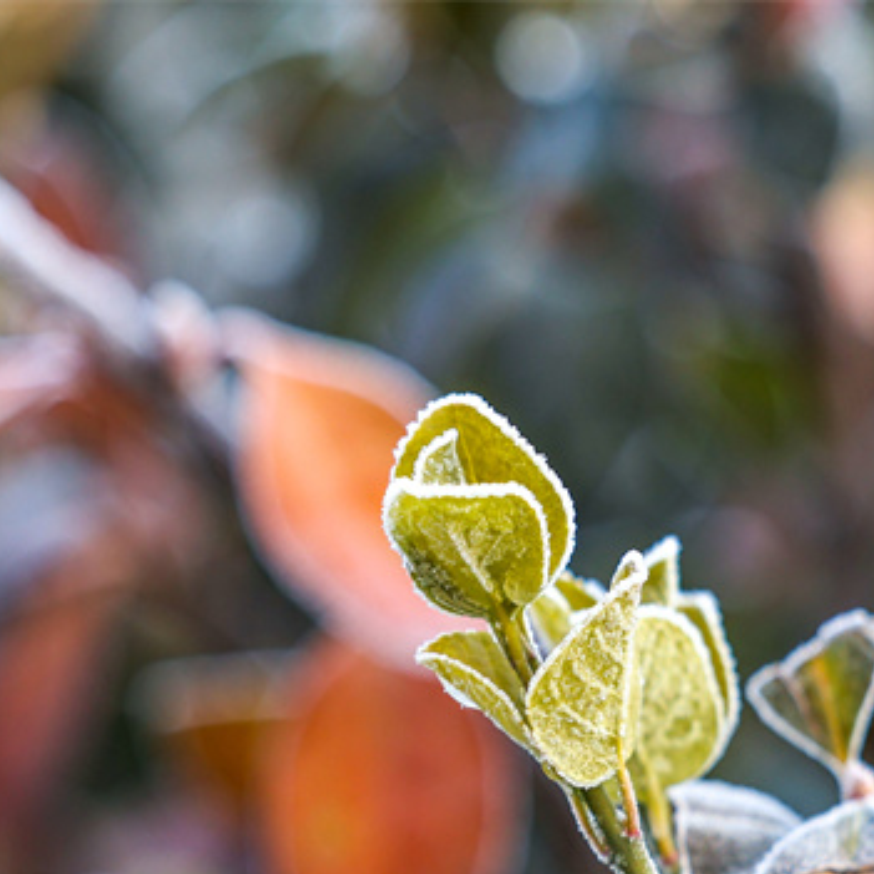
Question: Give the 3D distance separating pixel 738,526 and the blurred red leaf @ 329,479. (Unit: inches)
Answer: Around 4.3 in

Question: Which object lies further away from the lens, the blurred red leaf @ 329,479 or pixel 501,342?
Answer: Pixel 501,342

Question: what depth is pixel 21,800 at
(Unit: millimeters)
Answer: Around 329 mm

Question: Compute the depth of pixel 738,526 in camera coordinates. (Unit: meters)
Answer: Around 0.353 m

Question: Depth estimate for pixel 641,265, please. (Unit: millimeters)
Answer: Around 339 mm

